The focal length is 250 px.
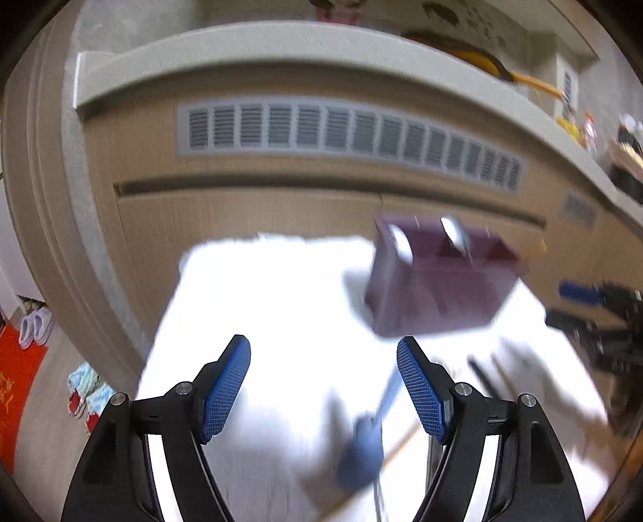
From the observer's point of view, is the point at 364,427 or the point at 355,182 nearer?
the point at 364,427

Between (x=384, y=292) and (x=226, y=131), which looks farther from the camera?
(x=226, y=131)

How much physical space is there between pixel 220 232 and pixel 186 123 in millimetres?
179

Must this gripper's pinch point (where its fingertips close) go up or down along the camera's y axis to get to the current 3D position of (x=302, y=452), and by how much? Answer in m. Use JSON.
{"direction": "down", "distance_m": 0.104}

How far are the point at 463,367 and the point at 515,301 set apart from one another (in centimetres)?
20.8

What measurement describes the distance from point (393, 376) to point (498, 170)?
1.256ft

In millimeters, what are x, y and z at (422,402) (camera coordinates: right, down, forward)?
(37, 49, 78)

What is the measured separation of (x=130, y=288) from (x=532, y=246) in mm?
912

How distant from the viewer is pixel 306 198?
0.347 meters

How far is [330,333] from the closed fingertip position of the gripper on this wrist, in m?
0.128

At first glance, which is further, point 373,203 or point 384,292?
point 373,203

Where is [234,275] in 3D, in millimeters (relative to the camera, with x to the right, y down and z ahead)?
(-115, 4, 310)

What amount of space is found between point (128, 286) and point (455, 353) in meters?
0.587

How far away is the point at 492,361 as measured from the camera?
231 millimetres

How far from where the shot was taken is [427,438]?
164 millimetres

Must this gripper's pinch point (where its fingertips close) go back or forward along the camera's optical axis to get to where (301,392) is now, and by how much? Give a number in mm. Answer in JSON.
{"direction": "forward", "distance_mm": 66}

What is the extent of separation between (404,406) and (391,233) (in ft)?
0.540

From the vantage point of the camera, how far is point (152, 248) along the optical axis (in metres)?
0.361

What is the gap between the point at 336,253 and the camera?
14.60 inches

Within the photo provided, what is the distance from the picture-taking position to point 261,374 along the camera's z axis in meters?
0.206

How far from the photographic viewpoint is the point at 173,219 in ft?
1.108

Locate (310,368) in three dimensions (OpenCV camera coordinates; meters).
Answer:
(-0.011, 0.090, 0.218)

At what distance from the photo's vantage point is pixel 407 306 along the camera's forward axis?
222 mm

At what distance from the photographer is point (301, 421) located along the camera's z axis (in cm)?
17.5

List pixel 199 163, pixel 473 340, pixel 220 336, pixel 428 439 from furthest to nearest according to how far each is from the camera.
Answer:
pixel 199 163 > pixel 473 340 > pixel 220 336 > pixel 428 439

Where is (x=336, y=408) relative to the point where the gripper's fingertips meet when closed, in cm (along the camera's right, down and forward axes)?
(1.2, 8.2, 5.7)

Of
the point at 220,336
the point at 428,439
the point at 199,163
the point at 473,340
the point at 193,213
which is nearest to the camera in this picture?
the point at 428,439
